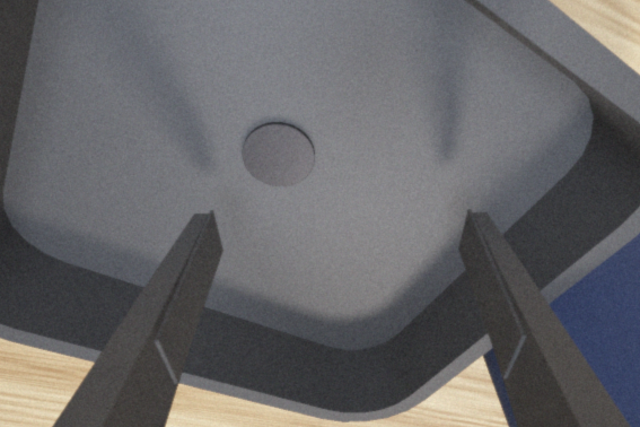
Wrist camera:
How much more must the gripper move forward for its fingers to be level with the tray @ x=333, y=53 (cm)? Roughly is fine. Write numbers in words. Answer: two centimetres
What's the depth to the coin (cm)? Roughly is fine. Write numbers in words. Answer: twelve centimetres
Estimate how much forward motion is left before the fingertips draw even with pixel x=139, y=27. (Unit: cm) Roughly is fine. Write numbers in words. Answer: two centimetres
Is pixel x=182, y=114 at a distance of less than 11 centimetres from the tips of the gripper fingers? Answer: yes
How far does pixel x=14, y=209 lie from the point of view of this shot (cm)? Roughly is fine. Write numbers in words. Answer: thirteen centimetres
Which side would I find the coin on relative to my fingers, left or right? Answer: left
which way to nudge the arm for pixel x=139, y=27, left or right Answer: left
